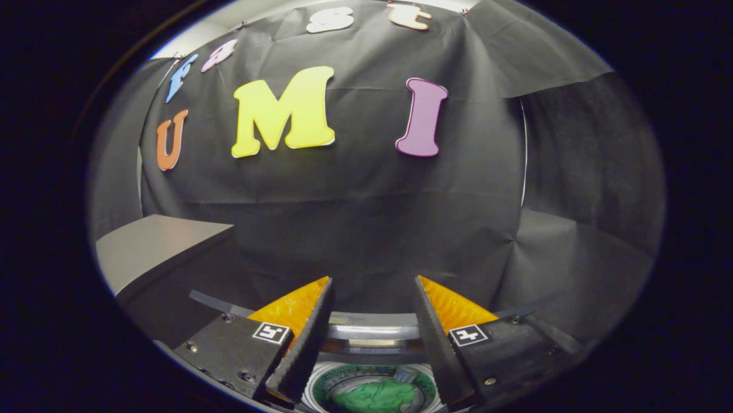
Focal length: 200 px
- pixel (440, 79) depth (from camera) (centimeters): 47.4
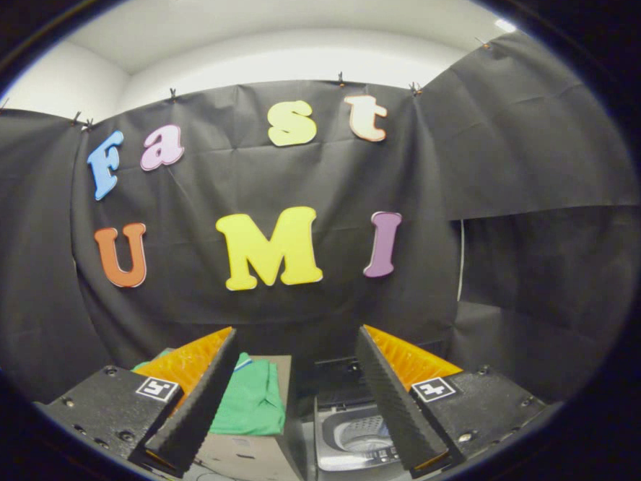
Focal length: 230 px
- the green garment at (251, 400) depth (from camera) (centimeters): 32.2
